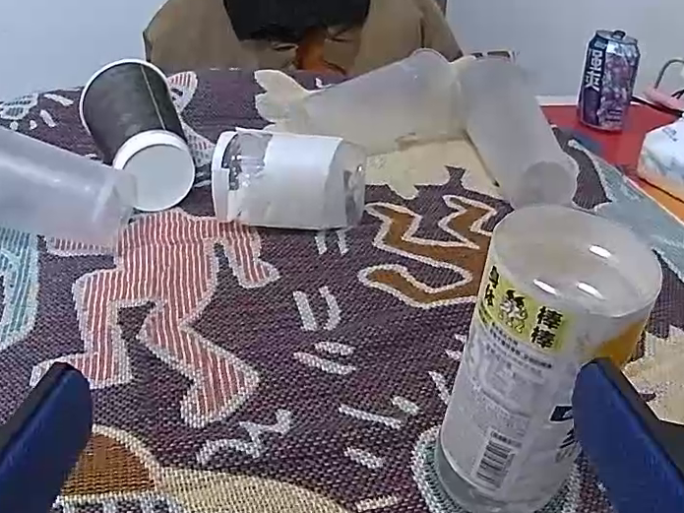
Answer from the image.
**Question:** Someone facing the camera is told to glance toward the dark paper cup at <130, 118>. With 12 o'clock straight ahead, should they glance nearer 9 o'clock or 3 o'clock?
**Answer:** 3 o'clock

**Question:** Starting above the dark paper cup at <130, 118>, does the gripper need to move left in the image to reach the white-wrapped cup at <267, 181>?
**Answer:** No

